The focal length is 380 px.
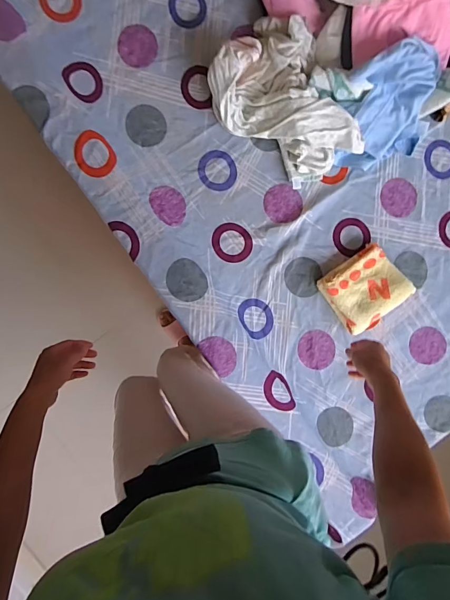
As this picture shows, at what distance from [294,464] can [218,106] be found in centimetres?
71.6

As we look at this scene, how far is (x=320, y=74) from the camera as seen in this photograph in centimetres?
82.5

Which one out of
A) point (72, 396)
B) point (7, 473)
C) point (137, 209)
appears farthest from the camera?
point (72, 396)

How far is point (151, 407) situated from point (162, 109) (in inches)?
25.68

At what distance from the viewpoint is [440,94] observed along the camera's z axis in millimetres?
818

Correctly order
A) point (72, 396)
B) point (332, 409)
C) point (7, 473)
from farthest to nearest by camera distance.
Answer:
1. point (72, 396)
2. point (332, 409)
3. point (7, 473)

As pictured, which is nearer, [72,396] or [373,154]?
[373,154]

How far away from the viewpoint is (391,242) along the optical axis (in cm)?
91.1

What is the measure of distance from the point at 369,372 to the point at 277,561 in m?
0.372

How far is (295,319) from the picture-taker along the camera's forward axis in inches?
35.13

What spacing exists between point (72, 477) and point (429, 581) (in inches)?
40.47

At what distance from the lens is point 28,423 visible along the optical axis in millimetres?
460

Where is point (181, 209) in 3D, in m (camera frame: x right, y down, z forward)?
(-0.101, -0.207, 0.868)

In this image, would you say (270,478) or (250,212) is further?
(250,212)

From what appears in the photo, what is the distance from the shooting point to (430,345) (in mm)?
928

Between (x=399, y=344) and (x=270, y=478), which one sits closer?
(x=270, y=478)

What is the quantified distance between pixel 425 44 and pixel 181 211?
60.3 centimetres

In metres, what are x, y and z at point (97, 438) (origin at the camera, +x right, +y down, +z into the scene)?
(-0.372, 0.402, 1.105)

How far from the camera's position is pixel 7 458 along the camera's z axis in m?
0.422

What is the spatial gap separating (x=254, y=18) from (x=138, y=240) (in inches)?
22.66

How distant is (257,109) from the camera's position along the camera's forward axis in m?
0.844

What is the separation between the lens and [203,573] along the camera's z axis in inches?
9.45

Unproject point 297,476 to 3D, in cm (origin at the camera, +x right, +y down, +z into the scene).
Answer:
(9.1, 21.9, 47.3)
